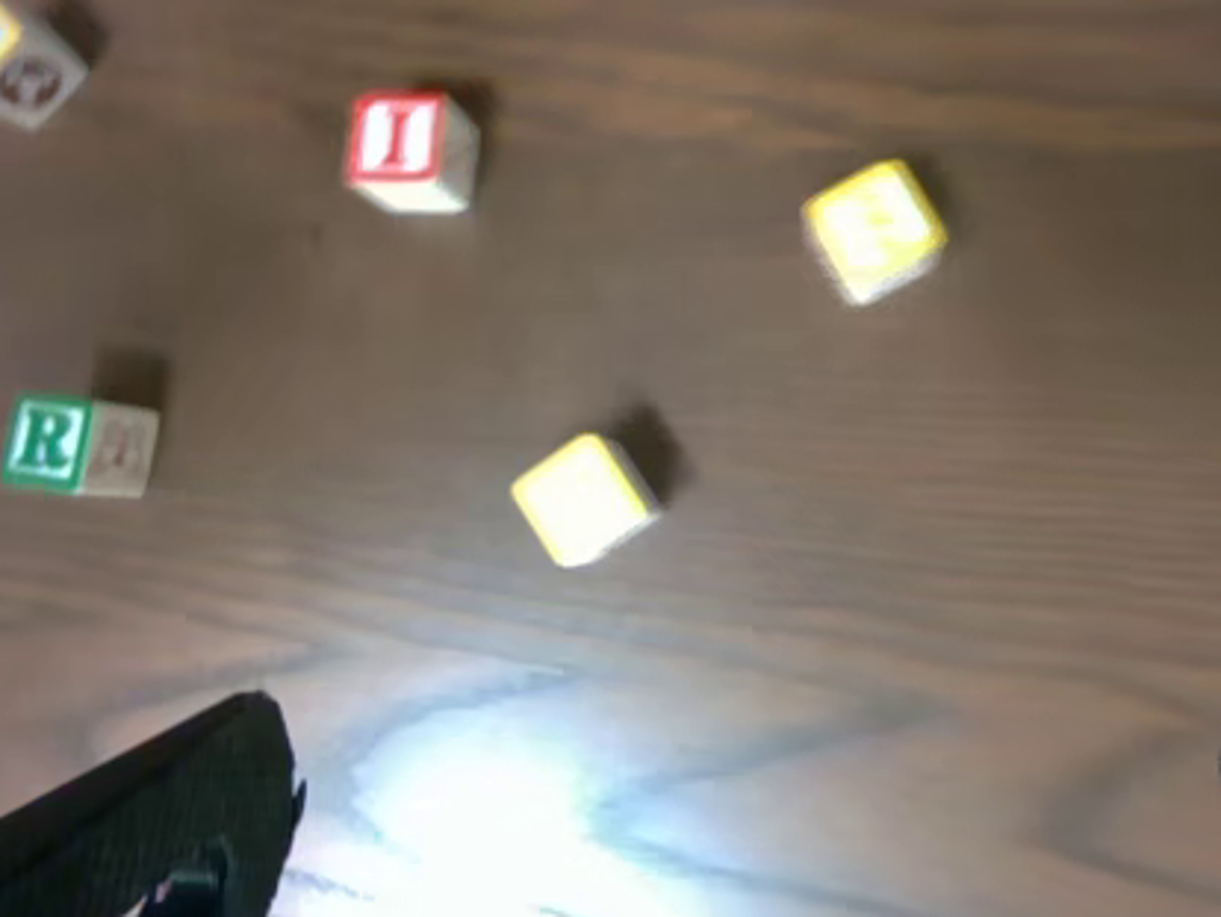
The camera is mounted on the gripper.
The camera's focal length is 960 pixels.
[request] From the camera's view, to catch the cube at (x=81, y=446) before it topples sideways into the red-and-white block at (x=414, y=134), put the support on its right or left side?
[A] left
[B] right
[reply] [B]
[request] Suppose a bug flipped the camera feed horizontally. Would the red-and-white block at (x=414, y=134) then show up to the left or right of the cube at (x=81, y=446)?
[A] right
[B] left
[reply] [B]
